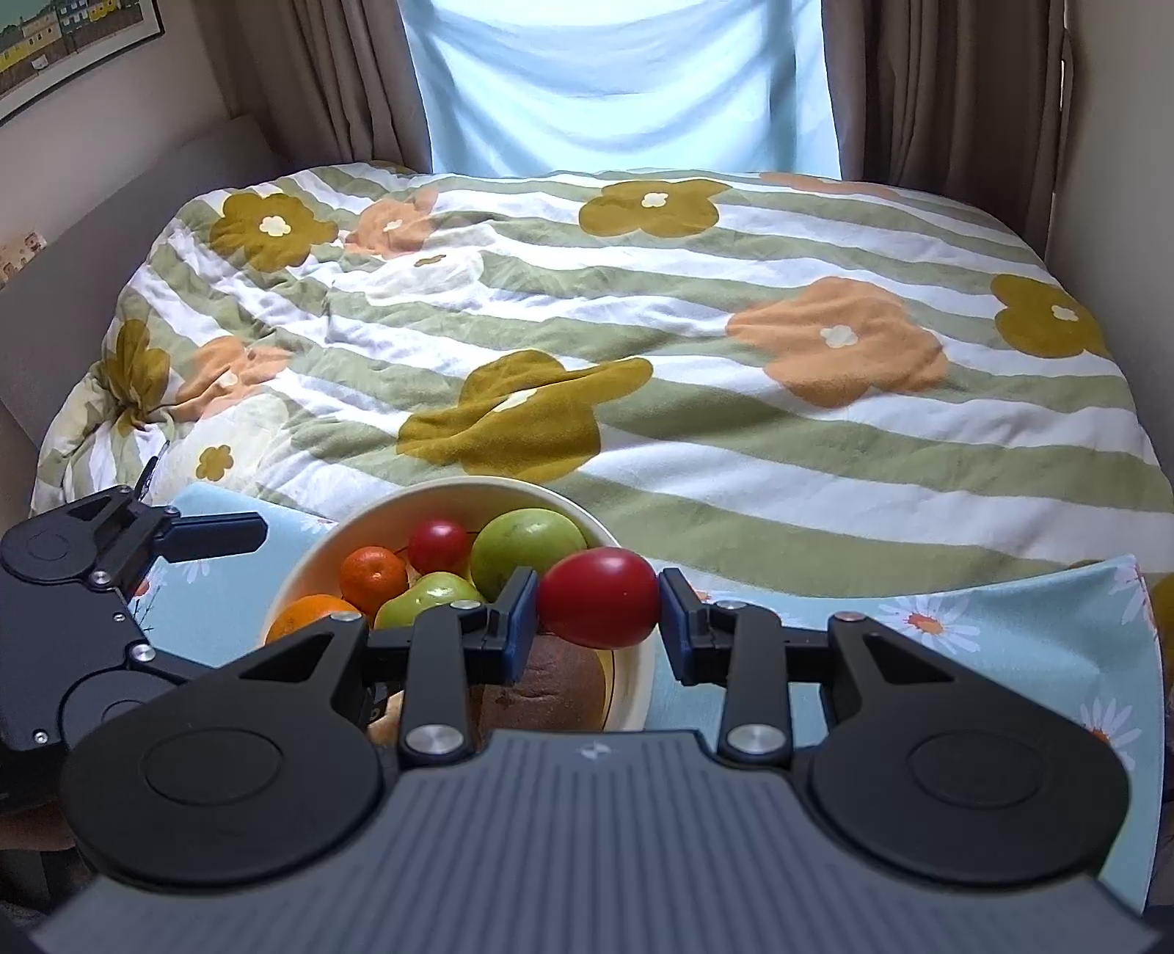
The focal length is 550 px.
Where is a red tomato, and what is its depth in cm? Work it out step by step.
Pixel: (599, 596)
Endpoints: (598, 548), (598, 649)
Size in pixels = 649 − 548 = 101 px
True size ≈ 2.5 cm
Depth = focal length × true size / size in pixels = 550 × 2.5 / 101 = 13.6 cm
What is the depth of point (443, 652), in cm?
8.1
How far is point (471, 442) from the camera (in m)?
0.60
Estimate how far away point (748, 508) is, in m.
0.50
